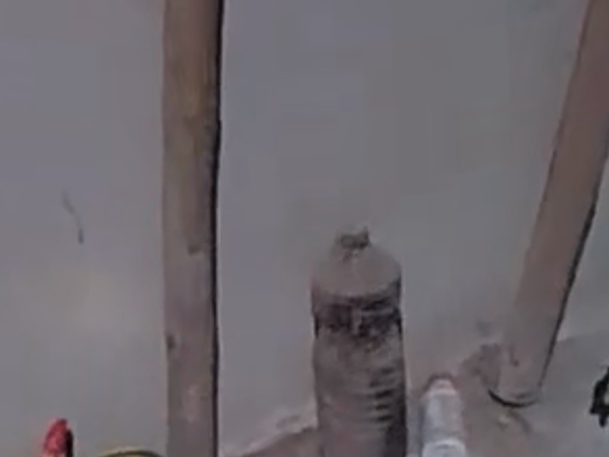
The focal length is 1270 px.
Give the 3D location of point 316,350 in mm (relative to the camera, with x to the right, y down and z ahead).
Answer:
(14, 133, 1402)

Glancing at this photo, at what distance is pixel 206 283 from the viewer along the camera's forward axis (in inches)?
55.25

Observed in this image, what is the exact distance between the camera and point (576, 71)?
4.716 ft

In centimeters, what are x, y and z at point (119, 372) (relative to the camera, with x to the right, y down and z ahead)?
(-19.0, 14.9, 134.3)

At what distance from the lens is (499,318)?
5.223 ft

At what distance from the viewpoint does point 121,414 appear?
1.383 metres

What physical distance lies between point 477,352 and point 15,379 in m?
0.583

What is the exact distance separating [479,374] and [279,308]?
346mm

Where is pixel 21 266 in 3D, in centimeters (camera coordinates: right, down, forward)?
(-26.7, 3.6, 123.1)

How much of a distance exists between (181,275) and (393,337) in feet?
0.783

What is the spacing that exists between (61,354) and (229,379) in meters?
0.214

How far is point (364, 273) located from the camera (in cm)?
131.2

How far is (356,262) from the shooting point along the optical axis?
130.9 cm

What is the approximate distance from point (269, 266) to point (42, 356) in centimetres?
25.3

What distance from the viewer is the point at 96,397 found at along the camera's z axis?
136.0cm

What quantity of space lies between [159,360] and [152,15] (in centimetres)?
38.9

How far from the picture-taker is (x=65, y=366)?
132.7 cm

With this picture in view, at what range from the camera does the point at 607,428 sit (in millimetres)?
1489
